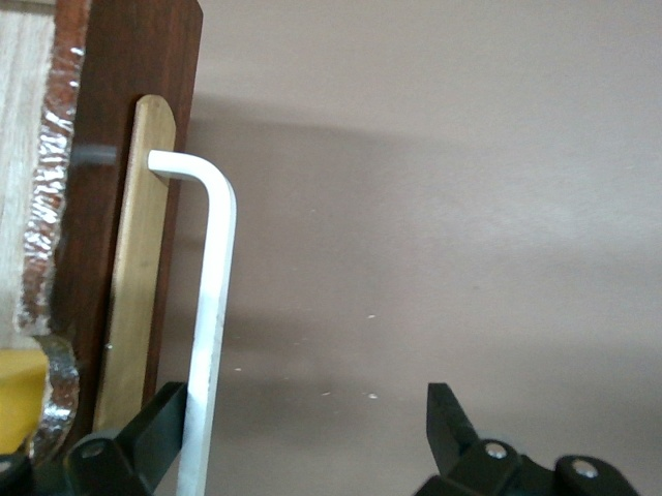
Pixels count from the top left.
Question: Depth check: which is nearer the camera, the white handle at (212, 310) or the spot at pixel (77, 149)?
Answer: the spot at pixel (77, 149)

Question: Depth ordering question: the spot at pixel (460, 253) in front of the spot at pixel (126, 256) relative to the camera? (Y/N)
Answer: N

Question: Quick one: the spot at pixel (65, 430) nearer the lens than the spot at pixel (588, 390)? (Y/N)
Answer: Y

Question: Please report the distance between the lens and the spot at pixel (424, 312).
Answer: 11.0 inches

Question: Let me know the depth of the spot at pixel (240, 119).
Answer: 11.6 inches

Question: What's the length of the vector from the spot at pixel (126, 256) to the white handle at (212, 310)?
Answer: 1.3 inches

